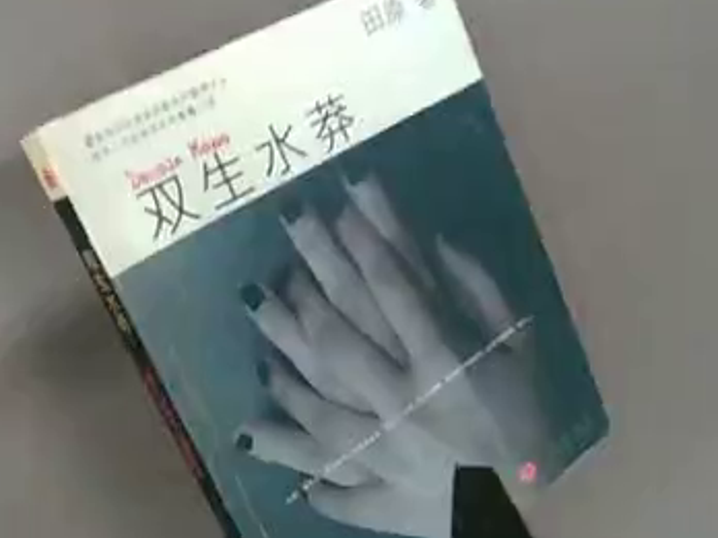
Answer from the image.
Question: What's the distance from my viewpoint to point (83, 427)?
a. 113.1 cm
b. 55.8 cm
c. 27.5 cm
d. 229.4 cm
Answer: c.

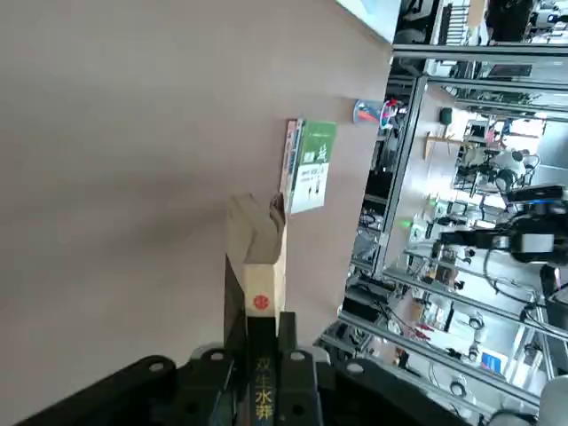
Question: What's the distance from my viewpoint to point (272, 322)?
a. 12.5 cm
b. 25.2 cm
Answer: a.

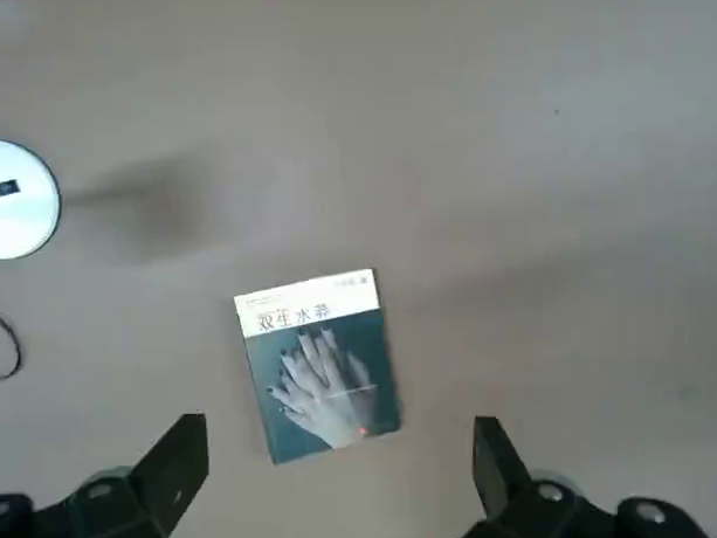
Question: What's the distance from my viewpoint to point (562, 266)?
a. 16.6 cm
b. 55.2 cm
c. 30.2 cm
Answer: b.

